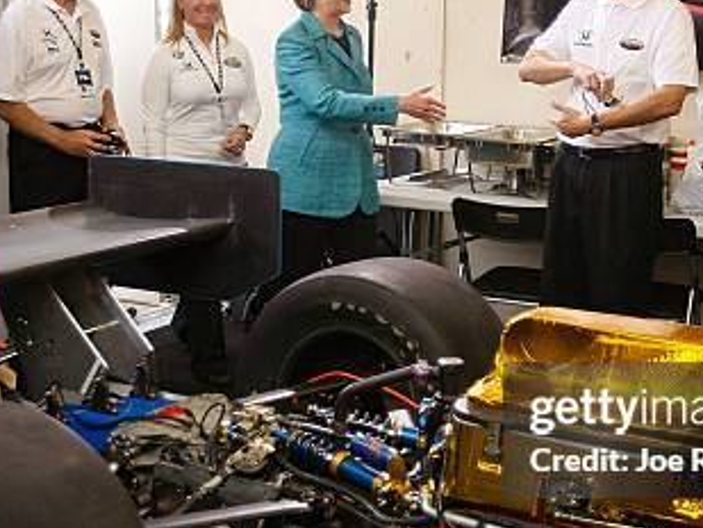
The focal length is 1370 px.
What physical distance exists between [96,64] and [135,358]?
7.89 feet

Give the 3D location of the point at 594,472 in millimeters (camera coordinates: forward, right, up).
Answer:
(2184, 390, -334)

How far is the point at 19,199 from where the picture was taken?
17.3 feet

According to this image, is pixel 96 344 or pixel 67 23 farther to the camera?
pixel 67 23

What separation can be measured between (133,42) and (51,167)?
8.07 feet

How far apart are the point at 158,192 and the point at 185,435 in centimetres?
83

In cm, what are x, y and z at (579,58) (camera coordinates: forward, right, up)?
(468, 78, 71)

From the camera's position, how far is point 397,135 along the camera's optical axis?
6373mm

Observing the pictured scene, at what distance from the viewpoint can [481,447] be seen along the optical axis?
232 cm

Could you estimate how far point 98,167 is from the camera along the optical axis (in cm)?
345

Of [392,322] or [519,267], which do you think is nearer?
[392,322]

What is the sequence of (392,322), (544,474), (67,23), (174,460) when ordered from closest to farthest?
1. (544,474)
2. (174,460)
3. (392,322)
4. (67,23)

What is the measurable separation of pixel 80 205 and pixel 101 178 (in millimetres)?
86

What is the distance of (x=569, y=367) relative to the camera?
236cm

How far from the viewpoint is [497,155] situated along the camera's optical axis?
5989 mm

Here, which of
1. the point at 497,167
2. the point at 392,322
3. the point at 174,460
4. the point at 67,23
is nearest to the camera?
the point at 174,460

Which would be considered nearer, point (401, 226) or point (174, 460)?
point (174, 460)

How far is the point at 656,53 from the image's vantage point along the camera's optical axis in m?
4.48

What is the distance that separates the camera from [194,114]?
18.6 feet

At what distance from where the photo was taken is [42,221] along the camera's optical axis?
3.26m

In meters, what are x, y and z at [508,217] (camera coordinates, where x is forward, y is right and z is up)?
(5.58, 0.64, 0.19)

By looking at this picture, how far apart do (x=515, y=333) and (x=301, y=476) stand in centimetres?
49

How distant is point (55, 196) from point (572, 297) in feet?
6.60
